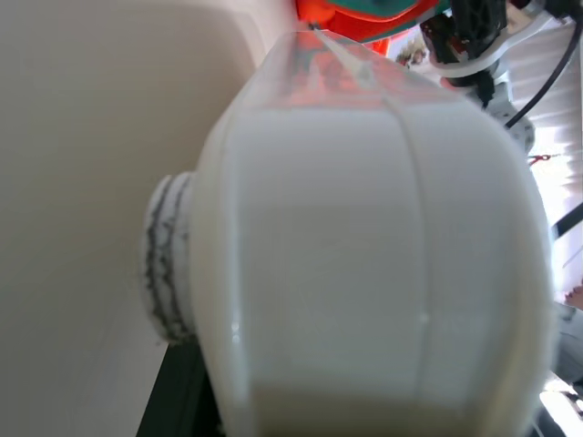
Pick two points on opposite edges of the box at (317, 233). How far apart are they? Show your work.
Physical size ≈ 6.3 cm
Edges: (190, 233), (549, 233)
Size in pixels = 549 - 190 = 359 px
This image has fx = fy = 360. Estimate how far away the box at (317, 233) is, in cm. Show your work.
Distance from the camera = focal length * physical size / size in pixels = 360 * 6.3 / 359 = 6.3 cm
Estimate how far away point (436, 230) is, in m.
0.061
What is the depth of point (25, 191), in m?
0.063
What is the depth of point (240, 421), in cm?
6.3
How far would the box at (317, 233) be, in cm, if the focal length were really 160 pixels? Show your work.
Distance from the camera = focal length * physical size / size in pixels = 160 * 6.3 / 359 = 2.8 cm
